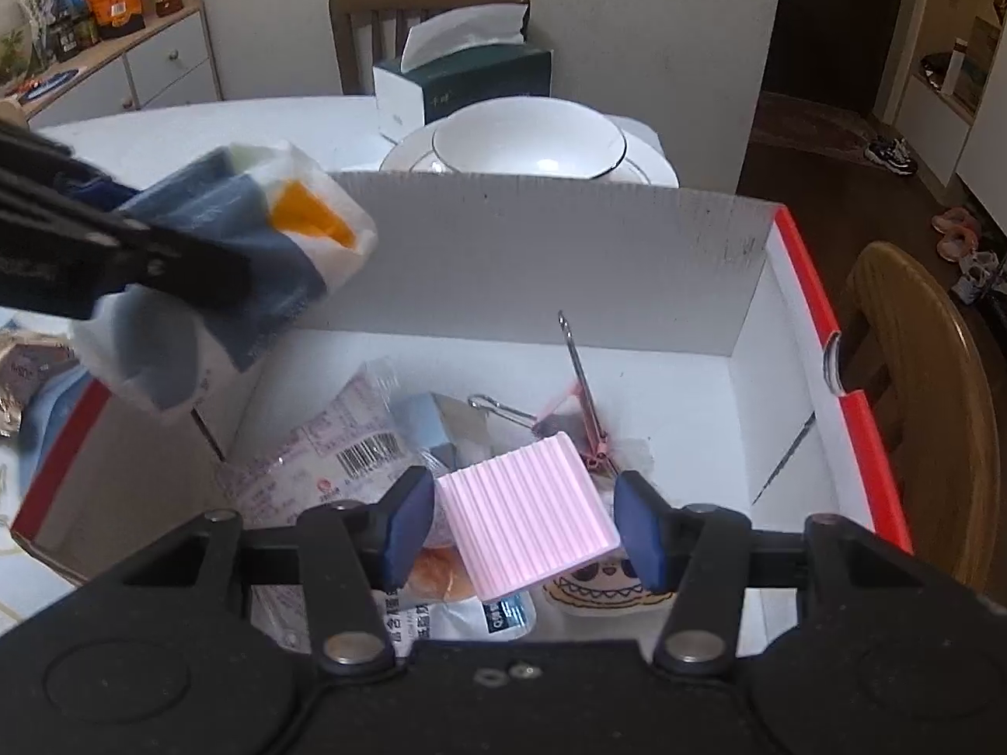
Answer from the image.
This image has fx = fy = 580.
Pick the farther one: the pink ribbed block at [528, 518] or the box at [459, 79].
A. the box
B. the pink ribbed block

A

Width of the pink ribbed block at [528, 518] please.
A. 0.5 inches
B. 1.6 inches
C. 0.9 inches

B

